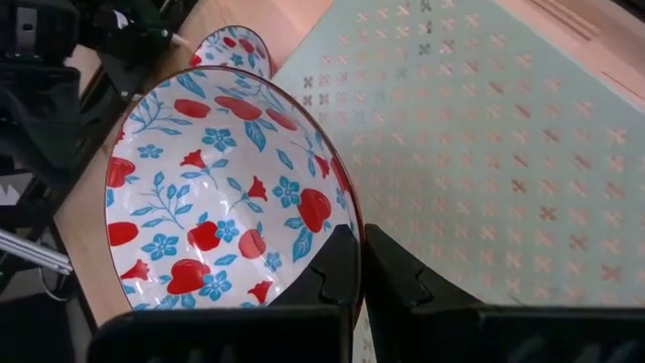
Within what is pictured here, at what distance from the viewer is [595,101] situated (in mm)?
135

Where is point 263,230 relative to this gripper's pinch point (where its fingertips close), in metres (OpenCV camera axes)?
(-0.038, 0.002, 0.030)

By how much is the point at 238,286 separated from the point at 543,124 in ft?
0.500

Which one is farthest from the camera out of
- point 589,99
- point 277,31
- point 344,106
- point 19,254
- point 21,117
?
point 19,254

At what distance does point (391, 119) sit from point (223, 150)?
0.090 m

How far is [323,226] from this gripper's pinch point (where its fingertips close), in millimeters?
19

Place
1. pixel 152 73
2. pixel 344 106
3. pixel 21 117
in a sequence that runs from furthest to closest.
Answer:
pixel 152 73 → pixel 21 117 → pixel 344 106

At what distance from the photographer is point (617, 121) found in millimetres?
131

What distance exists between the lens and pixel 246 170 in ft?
0.448

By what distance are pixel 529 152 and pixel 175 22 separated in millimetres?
467

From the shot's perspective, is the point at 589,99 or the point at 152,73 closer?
the point at 589,99

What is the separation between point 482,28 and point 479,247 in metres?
0.105

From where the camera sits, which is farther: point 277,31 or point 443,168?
point 277,31

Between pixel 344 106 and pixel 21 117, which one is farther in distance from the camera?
pixel 21 117

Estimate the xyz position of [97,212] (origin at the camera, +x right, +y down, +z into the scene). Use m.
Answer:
(-0.385, 0.050, 0.541)

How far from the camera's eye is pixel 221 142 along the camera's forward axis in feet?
0.444

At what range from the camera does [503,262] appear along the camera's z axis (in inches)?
5.88

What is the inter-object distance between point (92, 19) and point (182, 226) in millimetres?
420

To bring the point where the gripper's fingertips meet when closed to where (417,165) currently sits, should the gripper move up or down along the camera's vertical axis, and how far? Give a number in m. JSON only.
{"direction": "up", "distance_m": 0.027}

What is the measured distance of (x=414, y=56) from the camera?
0.171 m

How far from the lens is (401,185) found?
0.172 m

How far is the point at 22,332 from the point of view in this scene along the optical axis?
1.872 meters

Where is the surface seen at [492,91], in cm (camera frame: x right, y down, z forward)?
(7.8, -4.3, 15.4)

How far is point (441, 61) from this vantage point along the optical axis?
16.5 centimetres

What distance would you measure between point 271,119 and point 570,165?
128 millimetres

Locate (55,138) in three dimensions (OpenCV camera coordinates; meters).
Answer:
(-0.207, -0.033, 0.245)

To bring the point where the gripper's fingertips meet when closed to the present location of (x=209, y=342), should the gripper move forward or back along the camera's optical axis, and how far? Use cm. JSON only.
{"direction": "back", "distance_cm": 7.4}
